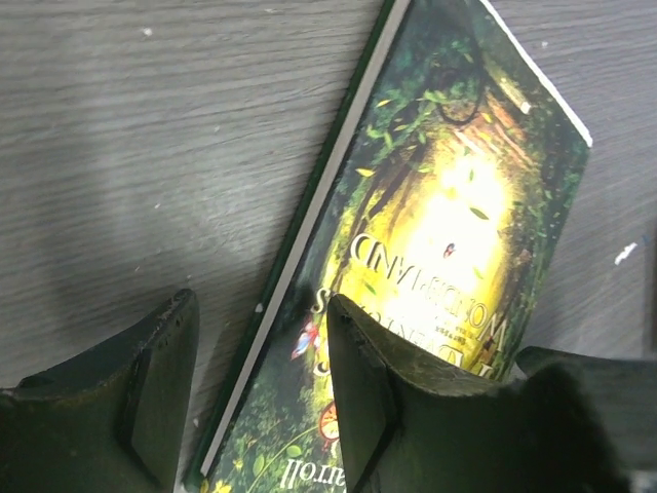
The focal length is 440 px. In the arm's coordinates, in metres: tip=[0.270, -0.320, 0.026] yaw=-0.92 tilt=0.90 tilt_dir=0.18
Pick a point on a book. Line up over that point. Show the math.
Book: at (428, 221)
Where the gripper would land: (241, 295)
Gap right in the picture ≈ 0.076 m
Gap up in the picture ≈ 0.026 m
Picture right, in the arm's axes = (cos(yaw), sin(yaw)) = (cos(-0.92), sin(-0.92)) = (0.606, -0.796)
Picture up, in the arm's axes = (-sin(yaw), cos(yaw)) = (0.796, 0.606)
Move = gap right × picture right + gap up × picture up = 0.076 × (0.606, -0.796) + 0.026 × (0.796, 0.606) = (0.067, -0.045) m
Goal = tip + move = (0.270, -0.320) + (0.067, -0.045) = (0.337, -0.365) m
Length of the move = √(0.067² + (-0.045)²) = 0.081 m
Already lined up (within 0.02 m)? 0.081 ≥ 0.02, so no
